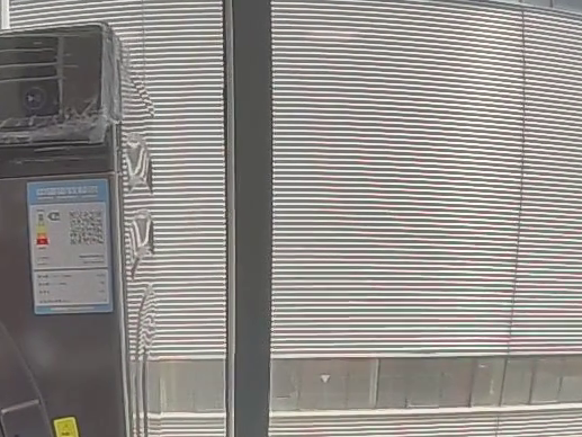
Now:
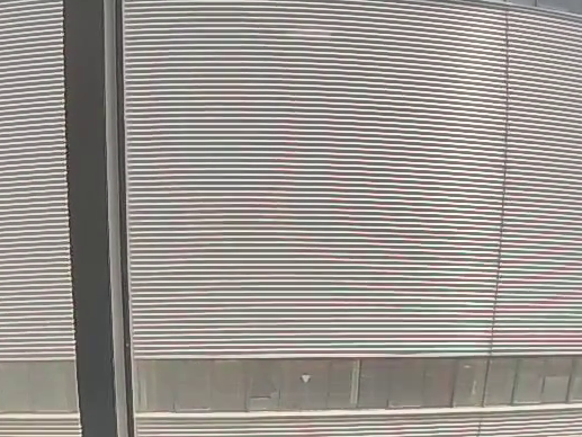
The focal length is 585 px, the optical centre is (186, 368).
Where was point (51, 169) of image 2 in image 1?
[199, 166]
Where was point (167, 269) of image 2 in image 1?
[305, 264]
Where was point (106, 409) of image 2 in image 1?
[258, 396]
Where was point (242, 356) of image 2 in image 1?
[370, 347]
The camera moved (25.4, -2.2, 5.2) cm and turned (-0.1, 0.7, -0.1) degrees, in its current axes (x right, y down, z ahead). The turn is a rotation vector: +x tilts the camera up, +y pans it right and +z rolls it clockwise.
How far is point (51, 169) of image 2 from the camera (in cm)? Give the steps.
Match in image 1: (199, 166)
Lens distortion: too large to triangulate
Estimated depth ~ 100.8 cm
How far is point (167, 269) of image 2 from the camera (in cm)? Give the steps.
Match in image 1: (305, 264)
Lens distortion: small
Without the rotation = (305, 264) rotated by (0.1, -0.7, 0.1) degrees = (298, 263)
Shift in x = 298 - 167 = 131 px
Pixels from centre = 298 - 186 = 112 px
Depth = (focal length * move right - pixels from centre * move ahead) / shift = (585 * 25.4 - 112 * 5.2) / 131 = (14859 - 582.4) / 131 = 14276.6 / 131 = 109.0 cm
